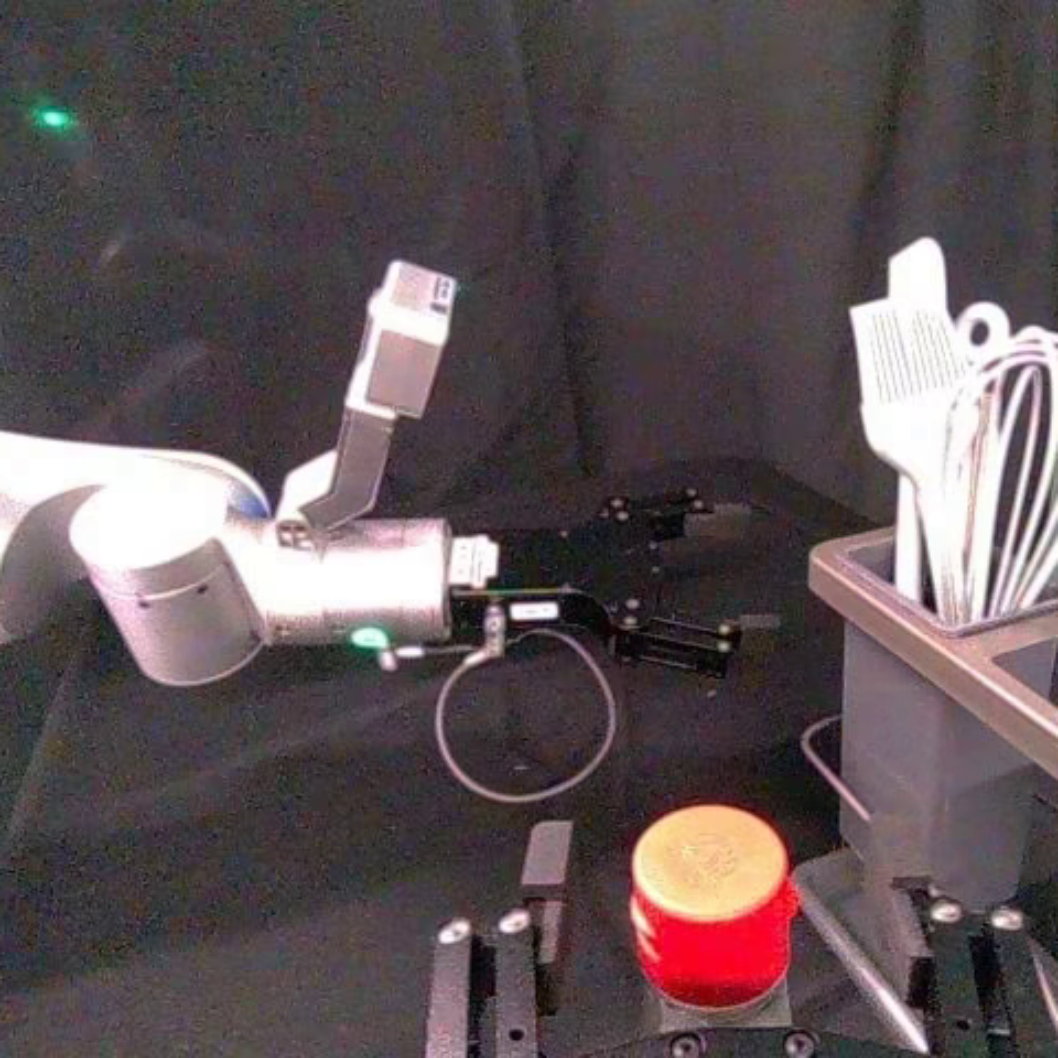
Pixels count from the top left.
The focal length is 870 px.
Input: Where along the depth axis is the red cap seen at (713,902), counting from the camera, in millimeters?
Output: around 150 millimeters
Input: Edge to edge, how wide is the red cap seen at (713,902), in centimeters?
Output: around 3.0 centimeters
